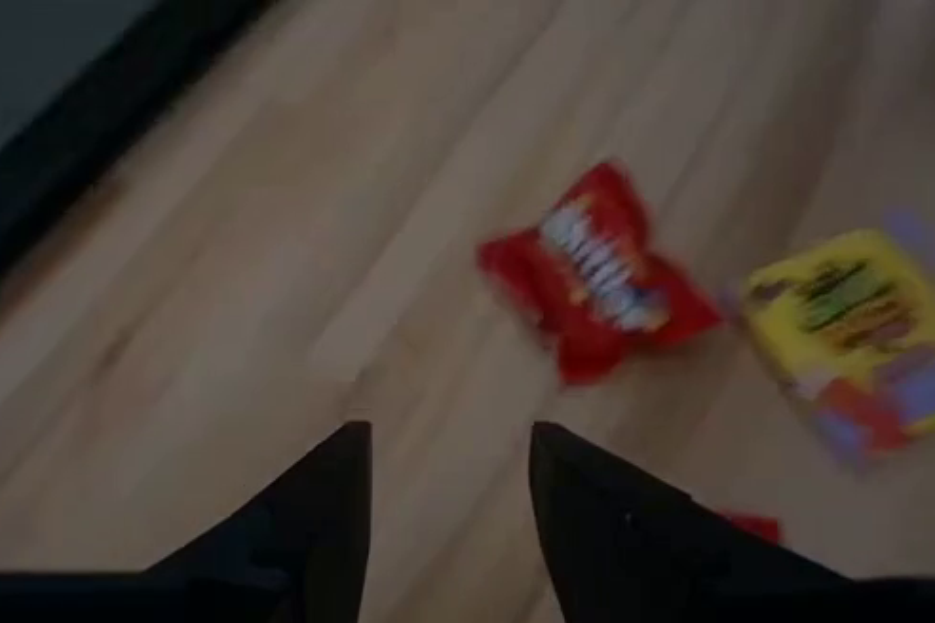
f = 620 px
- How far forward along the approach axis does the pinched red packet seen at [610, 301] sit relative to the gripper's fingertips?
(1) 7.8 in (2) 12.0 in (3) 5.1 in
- 3
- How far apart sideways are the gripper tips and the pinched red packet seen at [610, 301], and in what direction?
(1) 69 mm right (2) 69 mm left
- 1
